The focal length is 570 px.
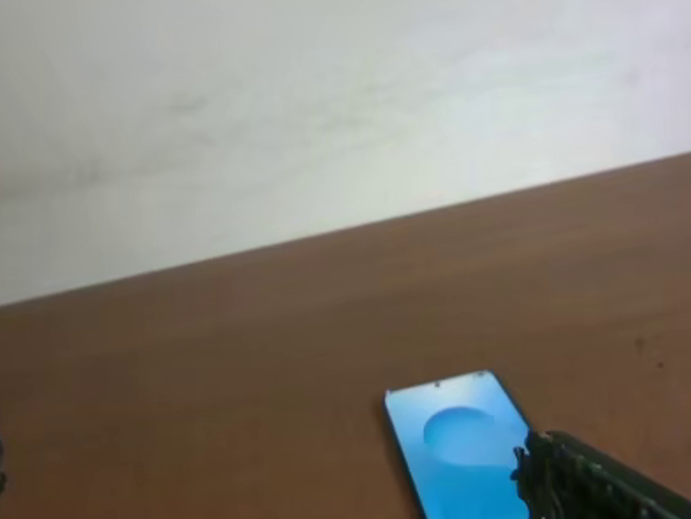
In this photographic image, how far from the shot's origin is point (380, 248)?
1.911ft

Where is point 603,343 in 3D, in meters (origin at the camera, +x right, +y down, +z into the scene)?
(0.171, 0.056, 0.406)

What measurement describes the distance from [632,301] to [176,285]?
40.7 centimetres

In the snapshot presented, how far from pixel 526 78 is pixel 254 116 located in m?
0.278

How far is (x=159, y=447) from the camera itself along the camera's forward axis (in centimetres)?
37.4

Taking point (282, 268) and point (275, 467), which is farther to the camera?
point (282, 268)

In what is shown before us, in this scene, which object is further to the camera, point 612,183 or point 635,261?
point 612,183

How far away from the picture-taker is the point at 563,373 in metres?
0.387

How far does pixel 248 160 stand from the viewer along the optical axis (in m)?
0.589

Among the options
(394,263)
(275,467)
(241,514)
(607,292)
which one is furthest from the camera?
(394,263)

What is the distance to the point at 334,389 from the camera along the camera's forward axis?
403 mm

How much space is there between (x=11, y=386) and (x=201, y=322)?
0.174 metres

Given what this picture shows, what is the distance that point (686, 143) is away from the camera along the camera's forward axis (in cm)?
66.5

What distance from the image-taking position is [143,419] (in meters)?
0.403

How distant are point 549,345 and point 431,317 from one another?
0.089 metres

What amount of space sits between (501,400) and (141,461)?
233 mm

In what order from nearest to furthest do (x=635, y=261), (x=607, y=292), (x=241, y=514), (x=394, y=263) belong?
(x=241, y=514) < (x=607, y=292) < (x=635, y=261) < (x=394, y=263)

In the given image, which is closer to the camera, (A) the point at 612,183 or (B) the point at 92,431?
(B) the point at 92,431

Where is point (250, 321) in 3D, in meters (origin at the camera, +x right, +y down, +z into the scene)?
(-0.085, 0.054, 0.500)

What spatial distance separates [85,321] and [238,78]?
286 mm

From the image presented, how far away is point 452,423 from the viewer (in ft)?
1.139

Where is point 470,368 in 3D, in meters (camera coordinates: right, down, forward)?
(0.083, 0.074, 0.404)

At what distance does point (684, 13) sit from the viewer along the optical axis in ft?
1.968
